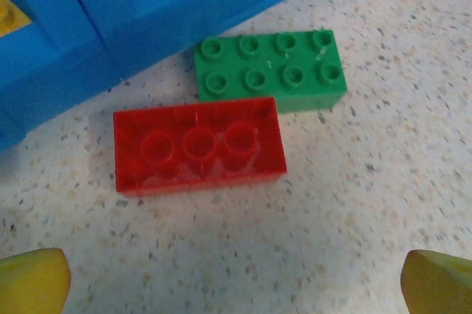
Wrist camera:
Prompt: Distance, please: fingertips to the long green brick at (270, 71). [mm] Digits only.
Response: 85

